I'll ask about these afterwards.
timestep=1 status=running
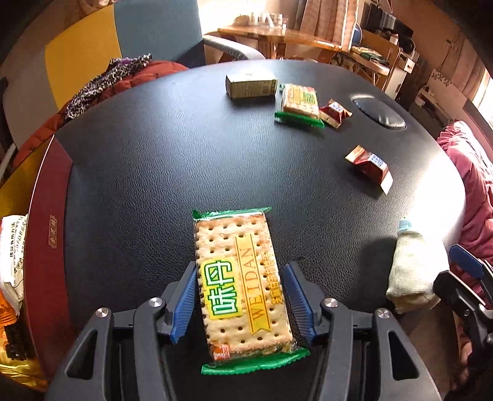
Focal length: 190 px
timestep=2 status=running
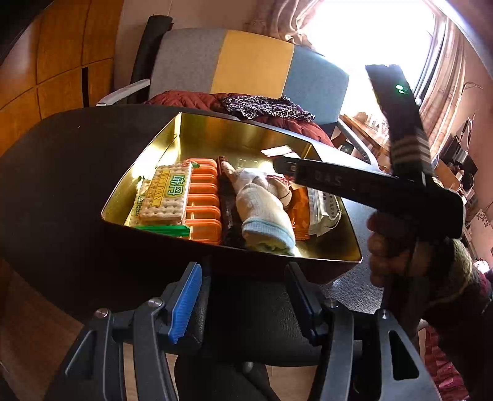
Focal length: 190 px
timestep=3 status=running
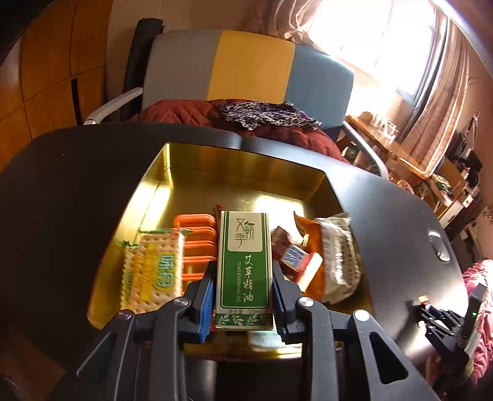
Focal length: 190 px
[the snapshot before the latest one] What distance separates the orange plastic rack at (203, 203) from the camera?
Approx. 8.2 inches.
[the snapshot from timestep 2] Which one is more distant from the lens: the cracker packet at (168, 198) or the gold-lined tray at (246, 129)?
The gold-lined tray.
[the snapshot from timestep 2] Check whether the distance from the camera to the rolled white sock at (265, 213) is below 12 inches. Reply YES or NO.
YES.
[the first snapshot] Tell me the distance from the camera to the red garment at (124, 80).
Approx. 14.8 inches.
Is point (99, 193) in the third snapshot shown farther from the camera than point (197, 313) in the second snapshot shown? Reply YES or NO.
YES.
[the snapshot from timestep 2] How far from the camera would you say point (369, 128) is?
Approx. 45.0 inches.
